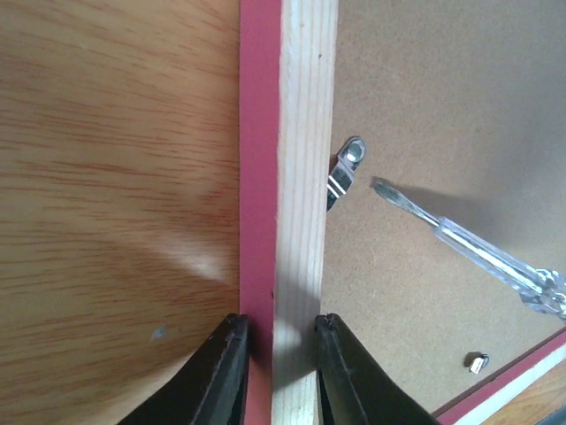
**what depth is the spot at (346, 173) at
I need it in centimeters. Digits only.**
9

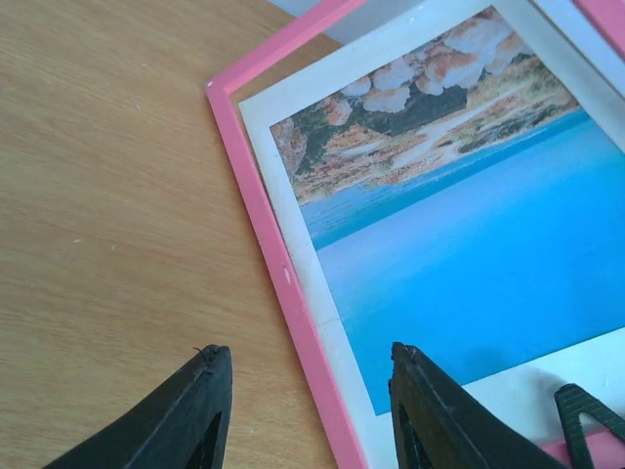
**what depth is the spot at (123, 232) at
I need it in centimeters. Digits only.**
31

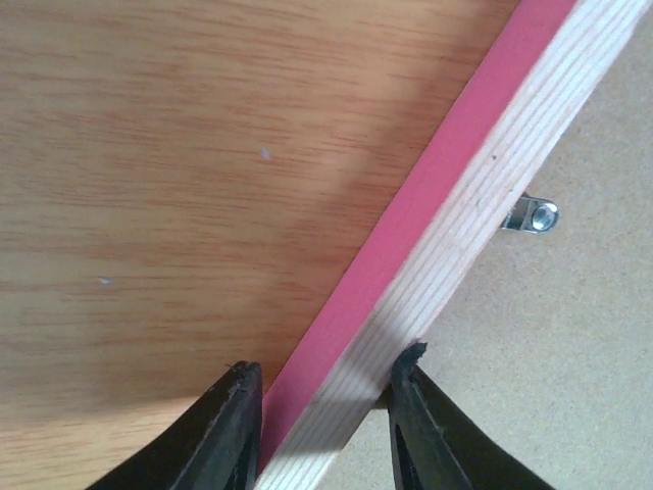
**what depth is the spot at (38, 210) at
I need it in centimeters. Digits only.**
8

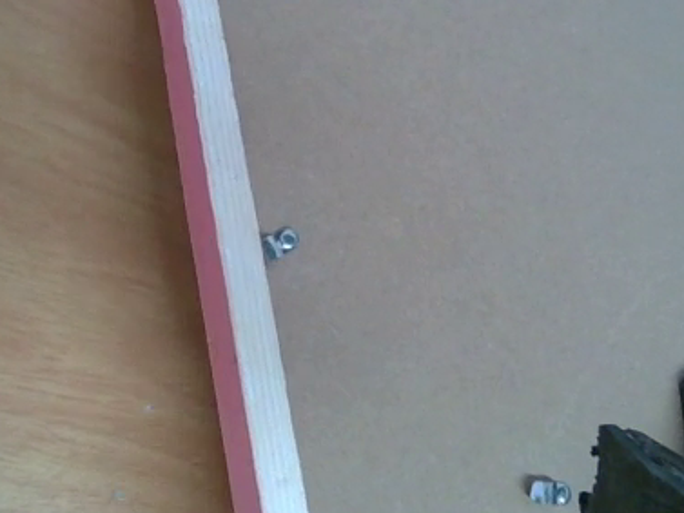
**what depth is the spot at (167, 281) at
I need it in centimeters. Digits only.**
25

